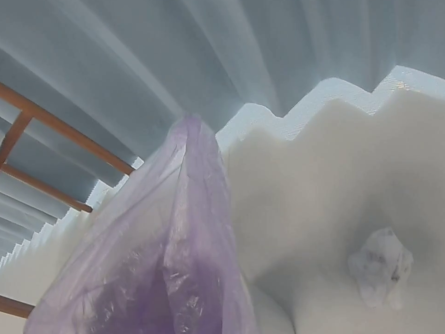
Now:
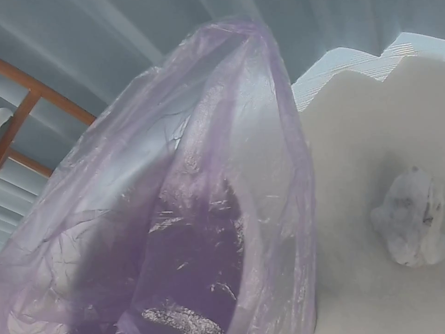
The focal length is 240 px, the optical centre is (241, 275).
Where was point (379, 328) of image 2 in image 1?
out of view
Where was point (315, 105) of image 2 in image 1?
[303, 135]
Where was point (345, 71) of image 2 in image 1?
[336, 101]
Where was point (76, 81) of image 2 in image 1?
[68, 101]
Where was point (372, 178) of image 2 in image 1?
[352, 221]
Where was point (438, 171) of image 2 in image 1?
[412, 218]
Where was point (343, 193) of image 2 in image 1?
[325, 234]
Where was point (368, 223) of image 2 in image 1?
[346, 264]
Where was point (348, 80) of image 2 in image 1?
[337, 113]
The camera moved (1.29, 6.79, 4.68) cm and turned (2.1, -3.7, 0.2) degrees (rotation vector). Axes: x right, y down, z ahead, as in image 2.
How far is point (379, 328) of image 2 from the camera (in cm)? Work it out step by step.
Match in image 1: out of view, so can't triangulate
Estimated depth ≈ 25.8 cm
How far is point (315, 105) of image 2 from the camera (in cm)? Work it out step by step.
Match in image 1: (303, 135)
Lens distortion: too large to triangulate
Estimated depth ≈ 39.4 cm
